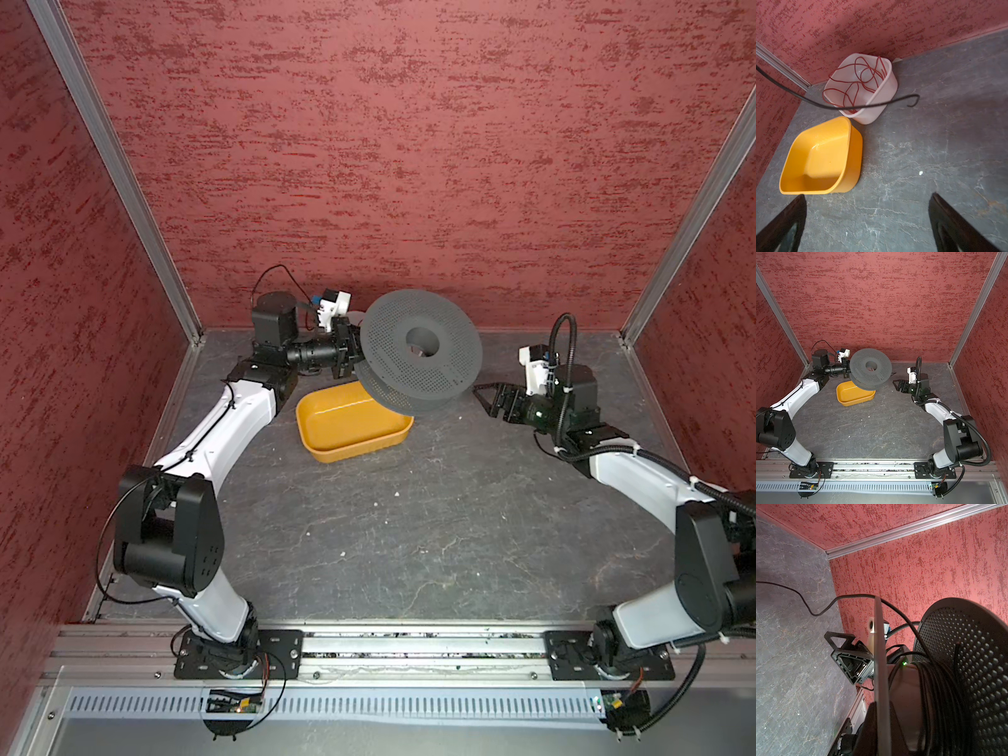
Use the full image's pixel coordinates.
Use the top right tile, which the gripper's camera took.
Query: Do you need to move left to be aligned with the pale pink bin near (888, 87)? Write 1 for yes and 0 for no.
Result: 0
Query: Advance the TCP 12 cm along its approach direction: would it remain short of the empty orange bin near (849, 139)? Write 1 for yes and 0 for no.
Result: 1
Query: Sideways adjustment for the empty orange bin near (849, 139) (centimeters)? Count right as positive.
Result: -3
